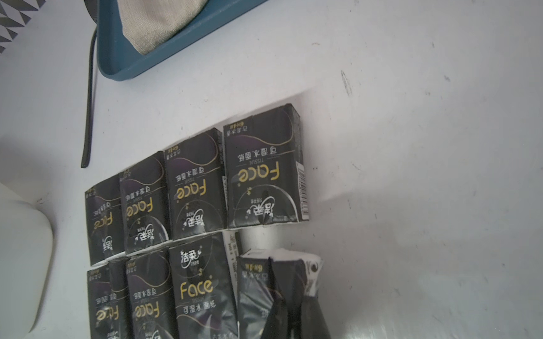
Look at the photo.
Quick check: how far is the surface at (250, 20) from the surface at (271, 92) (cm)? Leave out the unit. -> 6.0
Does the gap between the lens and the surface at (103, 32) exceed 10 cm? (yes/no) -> Yes
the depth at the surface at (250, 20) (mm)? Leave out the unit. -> 166
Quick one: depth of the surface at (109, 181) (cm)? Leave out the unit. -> 17.4
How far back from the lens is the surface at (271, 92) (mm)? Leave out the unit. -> 149
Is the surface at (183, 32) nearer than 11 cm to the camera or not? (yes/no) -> No
